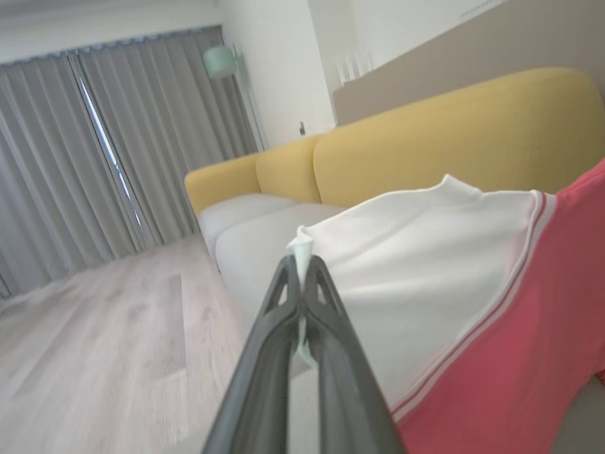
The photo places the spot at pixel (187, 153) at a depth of 3.35 metres.
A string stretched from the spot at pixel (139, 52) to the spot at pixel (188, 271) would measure 2.39 metres.
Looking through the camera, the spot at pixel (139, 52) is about 3.07 metres away.
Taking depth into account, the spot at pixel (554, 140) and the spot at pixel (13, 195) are 3.95 metres apart.
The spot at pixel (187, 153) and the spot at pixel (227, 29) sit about 1.31 metres from each other.
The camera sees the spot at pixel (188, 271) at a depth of 2.18 metres.
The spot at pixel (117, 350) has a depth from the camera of 1.34 metres.
